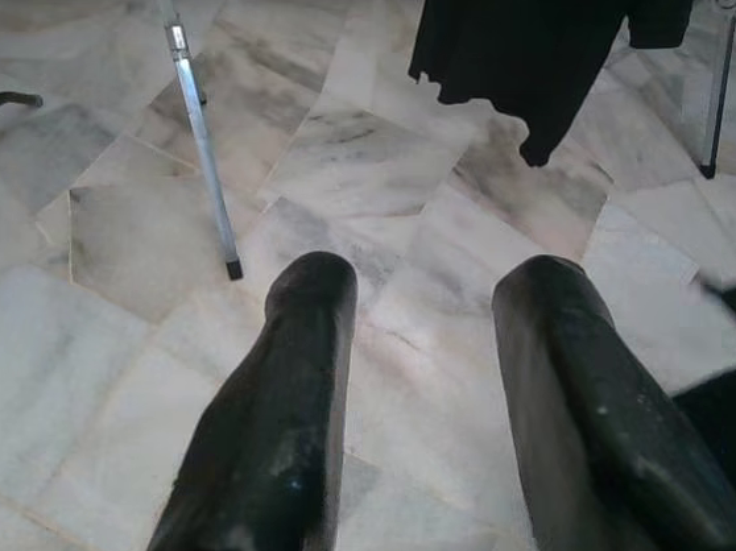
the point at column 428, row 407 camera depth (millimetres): 763
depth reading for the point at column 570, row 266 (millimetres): 104
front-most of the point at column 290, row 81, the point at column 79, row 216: point at column 79, row 216
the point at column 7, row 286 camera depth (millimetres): 794
